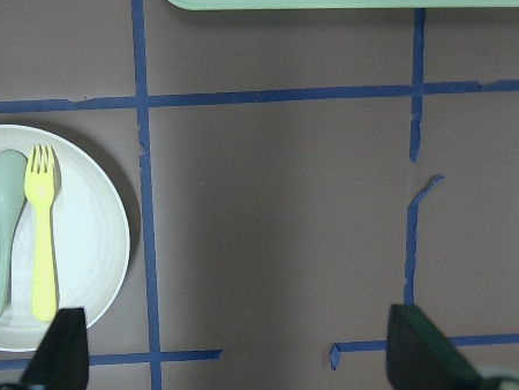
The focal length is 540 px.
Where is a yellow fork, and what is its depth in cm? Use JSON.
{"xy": [44, 253], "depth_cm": 48.1}
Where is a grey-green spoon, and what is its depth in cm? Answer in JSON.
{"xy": [1, 231], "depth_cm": 47.8}
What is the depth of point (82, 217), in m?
0.483
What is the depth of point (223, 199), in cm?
48.5
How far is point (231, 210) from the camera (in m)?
0.487
